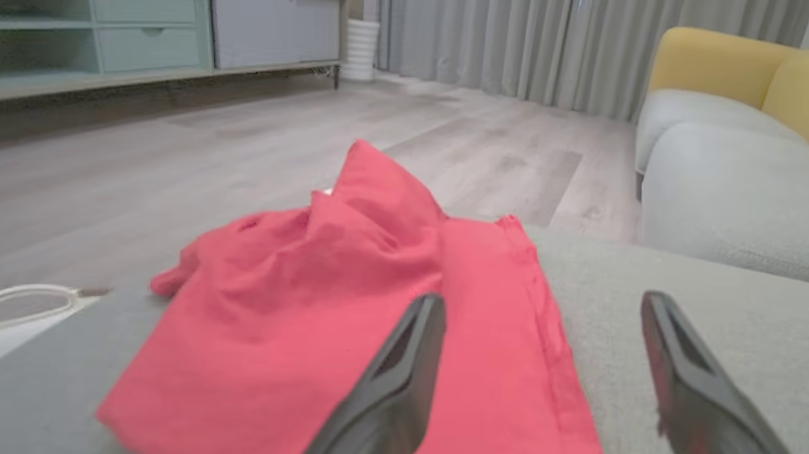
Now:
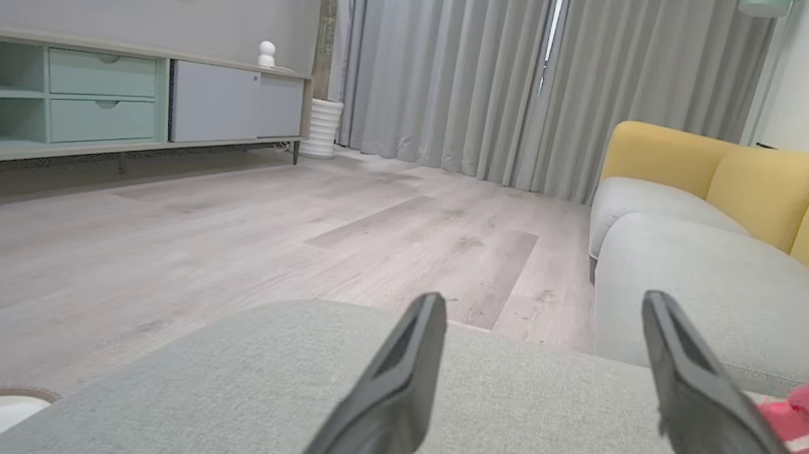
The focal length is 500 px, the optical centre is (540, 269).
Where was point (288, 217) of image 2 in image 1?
[334, 140]
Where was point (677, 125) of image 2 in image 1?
[731, 30]
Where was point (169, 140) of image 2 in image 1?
[214, 67]
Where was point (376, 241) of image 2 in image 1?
[420, 162]
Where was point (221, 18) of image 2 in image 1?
out of view
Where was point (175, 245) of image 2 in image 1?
[230, 169]
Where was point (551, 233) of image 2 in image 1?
[596, 152]
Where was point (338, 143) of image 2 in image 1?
[377, 66]
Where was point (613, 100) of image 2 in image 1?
[661, 5]
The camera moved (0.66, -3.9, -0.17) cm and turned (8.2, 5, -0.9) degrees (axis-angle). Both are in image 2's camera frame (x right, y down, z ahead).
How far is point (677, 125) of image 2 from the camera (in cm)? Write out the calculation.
Same point in image 1: (731, 30)
Lens distortion: small
Corrected for the turn = (731, 30) rotated by (-8.2, -5, 0.9) degrees = (677, 120)
Disparity in y = 120 - 125 = -5 px, too small to triangulate
Estimated depth ~ 355.9 cm
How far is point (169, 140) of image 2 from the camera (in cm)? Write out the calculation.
Same point in image 1: (214, 67)
Lens distortion: too large to triangulate
Estimated depth ~ 189.4 cm
